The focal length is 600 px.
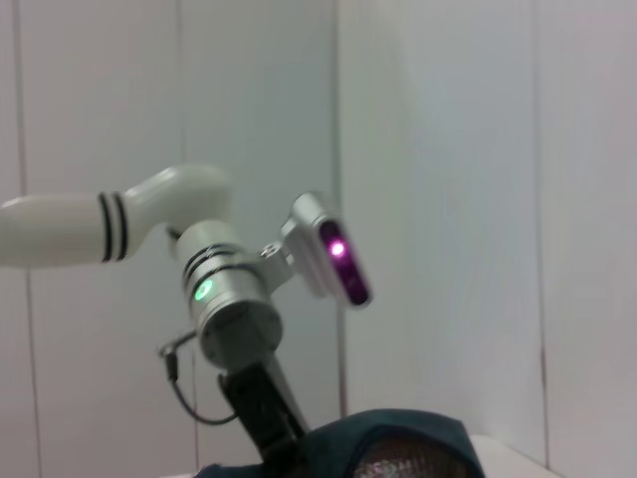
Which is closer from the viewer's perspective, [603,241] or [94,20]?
[603,241]

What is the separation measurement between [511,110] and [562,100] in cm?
10.5

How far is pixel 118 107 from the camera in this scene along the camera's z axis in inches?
59.16

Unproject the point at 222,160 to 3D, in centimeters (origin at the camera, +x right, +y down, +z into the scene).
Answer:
(-26.3, -20.5, 154.1)

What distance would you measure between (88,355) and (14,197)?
0.420m

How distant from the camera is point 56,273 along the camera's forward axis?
58.26 inches

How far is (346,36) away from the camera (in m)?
1.468

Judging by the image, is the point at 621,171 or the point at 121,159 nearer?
the point at 621,171

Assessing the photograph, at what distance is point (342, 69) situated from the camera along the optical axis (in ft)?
4.941

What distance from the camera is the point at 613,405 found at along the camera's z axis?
641 mm

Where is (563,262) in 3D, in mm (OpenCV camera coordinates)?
(273, 24, 695)

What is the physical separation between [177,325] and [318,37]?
821 mm

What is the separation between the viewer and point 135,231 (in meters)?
0.514

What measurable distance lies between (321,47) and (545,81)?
954mm

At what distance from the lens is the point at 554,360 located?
0.725m

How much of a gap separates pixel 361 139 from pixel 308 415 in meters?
0.736

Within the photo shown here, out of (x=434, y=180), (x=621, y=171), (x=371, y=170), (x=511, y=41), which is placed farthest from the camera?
(x=371, y=170)

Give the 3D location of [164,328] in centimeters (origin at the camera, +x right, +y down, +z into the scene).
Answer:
(-40.5, 22.0, 152.6)

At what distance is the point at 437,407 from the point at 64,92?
114.2cm

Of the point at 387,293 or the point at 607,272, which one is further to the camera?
the point at 387,293

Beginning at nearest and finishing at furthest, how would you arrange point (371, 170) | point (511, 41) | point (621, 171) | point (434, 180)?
point (621, 171) → point (511, 41) → point (434, 180) → point (371, 170)

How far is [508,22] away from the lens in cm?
78.0

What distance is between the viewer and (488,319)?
0.859 metres
